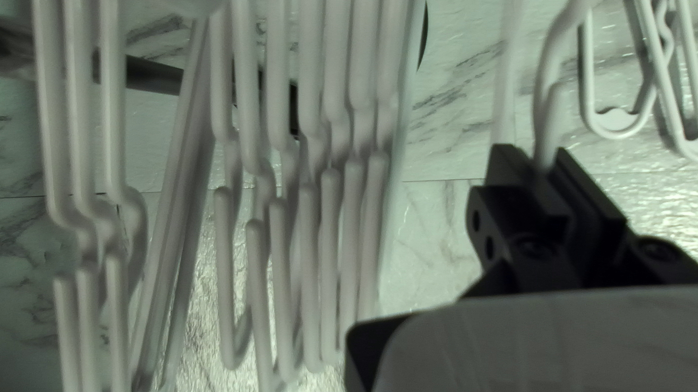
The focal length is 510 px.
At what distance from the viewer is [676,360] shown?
76 mm

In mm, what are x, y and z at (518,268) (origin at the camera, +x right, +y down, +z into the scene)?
(36, 15, 113)

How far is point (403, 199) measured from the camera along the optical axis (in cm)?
38.1

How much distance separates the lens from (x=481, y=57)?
0.362 metres

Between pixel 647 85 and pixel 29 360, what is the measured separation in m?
0.526

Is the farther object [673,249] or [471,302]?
[673,249]

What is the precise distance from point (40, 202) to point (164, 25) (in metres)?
0.182

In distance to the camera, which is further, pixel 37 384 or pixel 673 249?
pixel 37 384

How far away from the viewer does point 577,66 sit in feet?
1.164

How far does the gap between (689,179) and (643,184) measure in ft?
0.087

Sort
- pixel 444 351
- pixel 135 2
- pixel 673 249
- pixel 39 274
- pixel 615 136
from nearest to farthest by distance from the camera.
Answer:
1. pixel 444 351
2. pixel 673 249
3. pixel 615 136
4. pixel 135 2
5. pixel 39 274

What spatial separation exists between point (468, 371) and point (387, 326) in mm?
33

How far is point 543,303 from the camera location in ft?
0.279

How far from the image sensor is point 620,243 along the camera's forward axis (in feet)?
0.401

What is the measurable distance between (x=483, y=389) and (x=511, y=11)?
1.089ft

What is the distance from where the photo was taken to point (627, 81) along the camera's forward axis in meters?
0.350

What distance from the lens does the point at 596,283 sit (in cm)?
12.4

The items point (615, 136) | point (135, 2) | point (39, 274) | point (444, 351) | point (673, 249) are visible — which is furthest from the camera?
point (39, 274)

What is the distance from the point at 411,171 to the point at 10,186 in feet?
1.098

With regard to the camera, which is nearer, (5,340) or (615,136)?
(615,136)

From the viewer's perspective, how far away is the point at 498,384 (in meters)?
0.073

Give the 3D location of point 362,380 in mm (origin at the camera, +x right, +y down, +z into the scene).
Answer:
(2, 35, 99)

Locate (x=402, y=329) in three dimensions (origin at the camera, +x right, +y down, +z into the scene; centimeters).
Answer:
(0.8, 2.1, 8.3)
